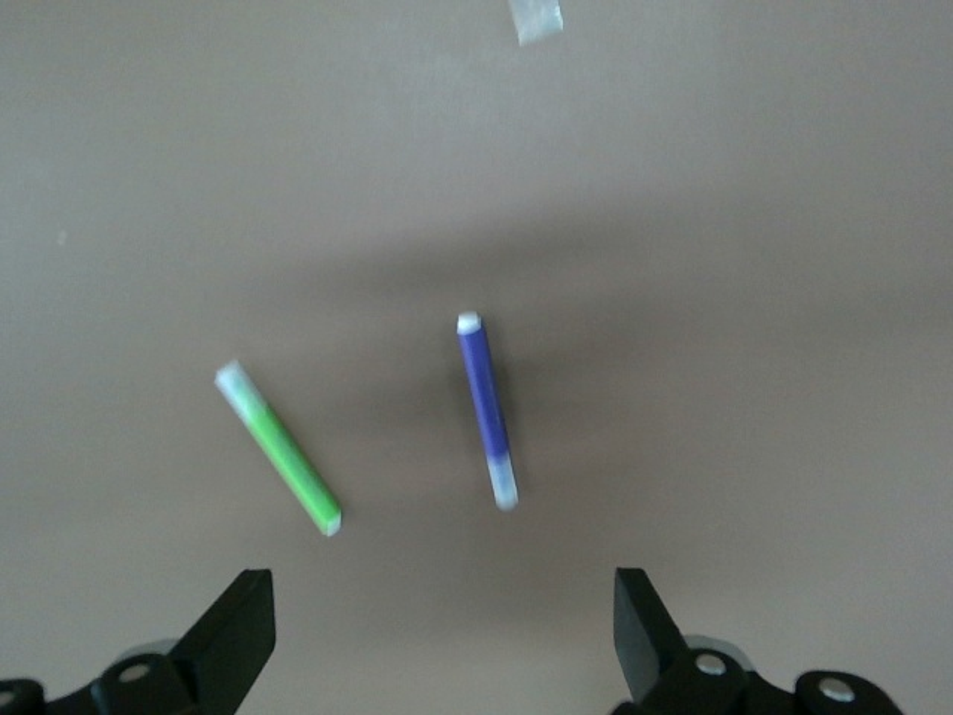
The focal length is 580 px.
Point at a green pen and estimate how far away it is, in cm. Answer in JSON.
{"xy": [233, 380], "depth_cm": 37.1}
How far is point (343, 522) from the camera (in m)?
0.411
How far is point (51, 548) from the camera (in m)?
0.425
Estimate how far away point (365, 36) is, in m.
0.302
